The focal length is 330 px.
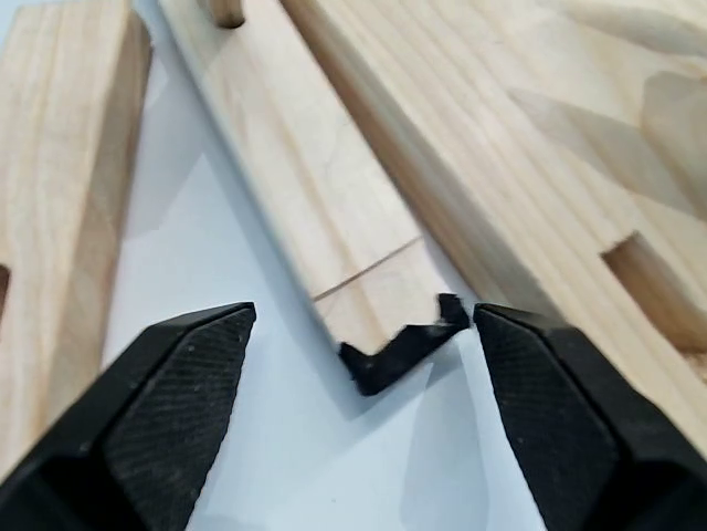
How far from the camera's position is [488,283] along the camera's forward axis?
0.11 metres

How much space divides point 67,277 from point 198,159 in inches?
2.52

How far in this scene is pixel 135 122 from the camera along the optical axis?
0.444 feet

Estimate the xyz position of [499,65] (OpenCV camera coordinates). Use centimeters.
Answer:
(4.6, -7.4, 11.1)

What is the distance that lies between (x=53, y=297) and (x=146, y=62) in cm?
11.6

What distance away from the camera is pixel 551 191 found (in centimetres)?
9.5

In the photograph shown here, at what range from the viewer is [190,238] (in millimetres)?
120

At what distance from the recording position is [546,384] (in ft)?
0.21

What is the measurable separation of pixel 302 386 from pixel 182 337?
0.148 feet

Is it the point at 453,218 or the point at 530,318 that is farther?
the point at 453,218

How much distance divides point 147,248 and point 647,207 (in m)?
0.16

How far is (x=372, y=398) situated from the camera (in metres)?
0.10

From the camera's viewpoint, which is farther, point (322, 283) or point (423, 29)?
point (423, 29)

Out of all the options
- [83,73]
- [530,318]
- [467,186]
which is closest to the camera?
[530,318]

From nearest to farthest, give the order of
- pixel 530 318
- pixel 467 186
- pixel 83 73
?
pixel 530 318 → pixel 467 186 → pixel 83 73

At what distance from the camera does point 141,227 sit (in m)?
0.12

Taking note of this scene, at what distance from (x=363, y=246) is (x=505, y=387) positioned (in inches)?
2.07

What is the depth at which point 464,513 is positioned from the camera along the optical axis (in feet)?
0.30

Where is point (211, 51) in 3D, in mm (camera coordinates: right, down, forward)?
(-54, -86, 121)

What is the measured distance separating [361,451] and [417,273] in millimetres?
54

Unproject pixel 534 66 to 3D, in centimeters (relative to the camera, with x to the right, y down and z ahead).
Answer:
(5.7, -7.4, 11.1)

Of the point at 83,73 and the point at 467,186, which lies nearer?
the point at 467,186

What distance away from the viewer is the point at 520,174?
0.319 ft
